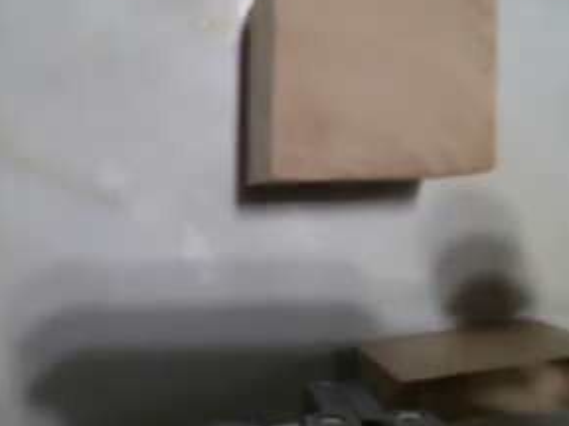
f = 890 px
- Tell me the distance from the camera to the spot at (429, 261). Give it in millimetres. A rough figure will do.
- 250 mm
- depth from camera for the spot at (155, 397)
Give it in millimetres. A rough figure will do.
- 241 mm
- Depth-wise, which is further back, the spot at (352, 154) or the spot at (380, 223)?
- the spot at (380, 223)
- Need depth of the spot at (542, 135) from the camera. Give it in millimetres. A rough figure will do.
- 254 mm
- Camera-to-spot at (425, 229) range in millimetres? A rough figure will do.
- 250 mm
